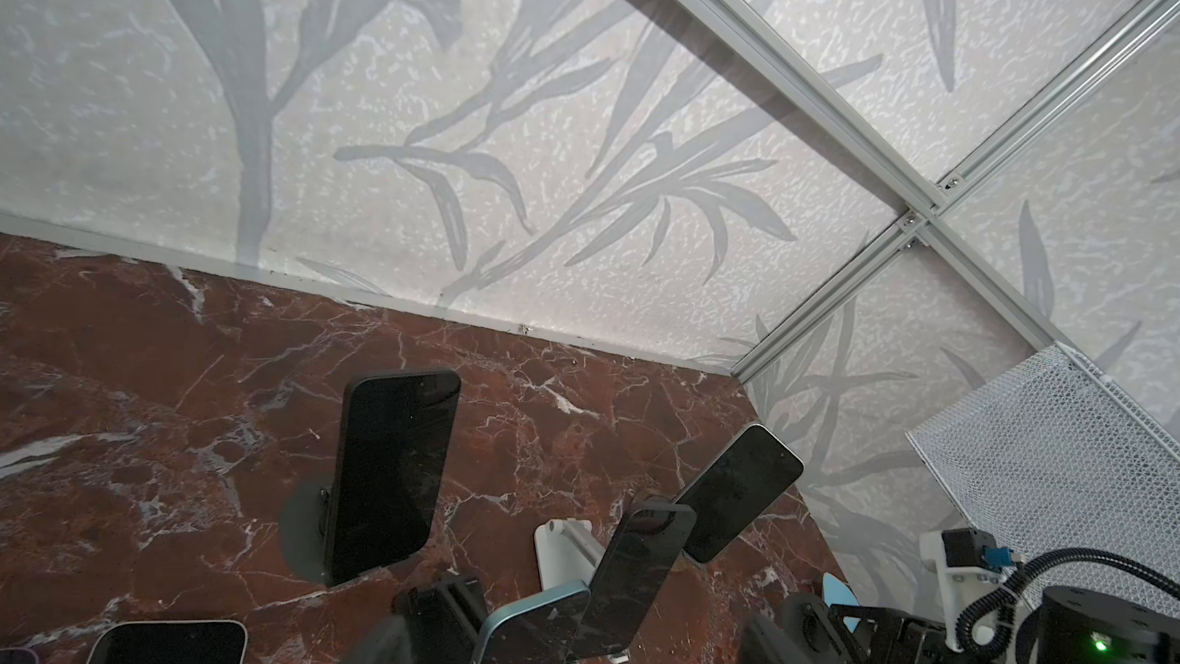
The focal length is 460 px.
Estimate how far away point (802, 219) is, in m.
0.668
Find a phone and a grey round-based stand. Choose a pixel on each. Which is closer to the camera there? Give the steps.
Phone: at (396, 418), depth ≈ 28.1 cm
Grey round-based stand: at (300, 521), depth ≈ 35.1 cm
Depths: 28.1 < 35.1
Closer to the camera: phone
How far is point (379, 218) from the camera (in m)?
0.480
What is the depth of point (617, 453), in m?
0.583
